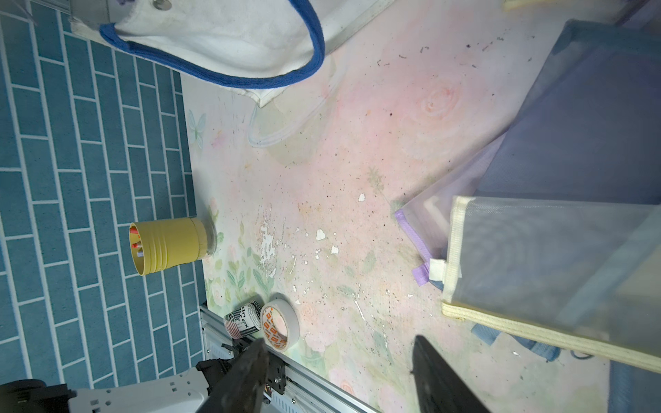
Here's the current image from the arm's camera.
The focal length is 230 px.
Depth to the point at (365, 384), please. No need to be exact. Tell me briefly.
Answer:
About 36 cm from the camera.
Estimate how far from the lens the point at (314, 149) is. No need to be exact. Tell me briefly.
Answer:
Its depth is about 37 cm.
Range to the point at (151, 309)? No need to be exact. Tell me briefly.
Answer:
The depth is 64 cm.
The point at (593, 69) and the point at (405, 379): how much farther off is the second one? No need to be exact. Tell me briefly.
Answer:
It's 14 cm deeper.
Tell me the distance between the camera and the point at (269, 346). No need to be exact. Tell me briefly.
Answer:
Close to 52 cm.
